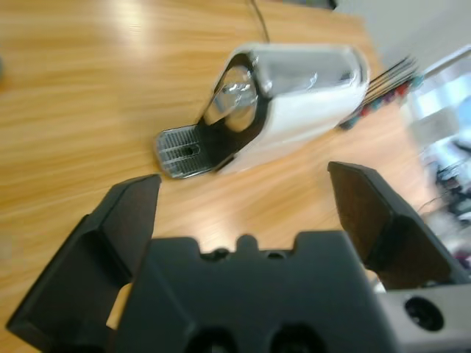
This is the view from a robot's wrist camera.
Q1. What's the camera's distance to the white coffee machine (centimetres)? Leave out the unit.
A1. 22.7

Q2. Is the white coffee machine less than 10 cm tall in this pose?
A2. No

